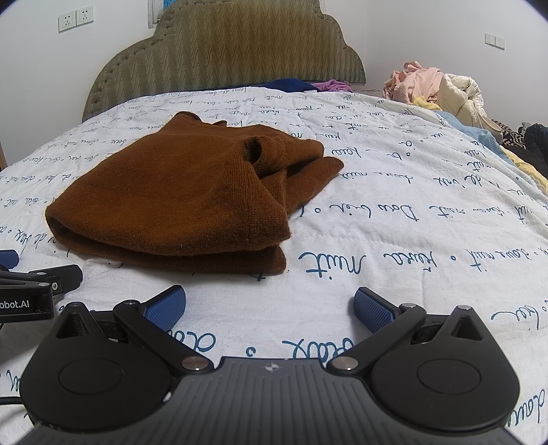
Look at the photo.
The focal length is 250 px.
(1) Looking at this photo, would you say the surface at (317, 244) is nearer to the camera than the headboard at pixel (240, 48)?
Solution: Yes.
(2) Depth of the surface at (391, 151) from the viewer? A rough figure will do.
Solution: 32 cm.
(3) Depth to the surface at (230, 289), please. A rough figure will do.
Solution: 14 cm.
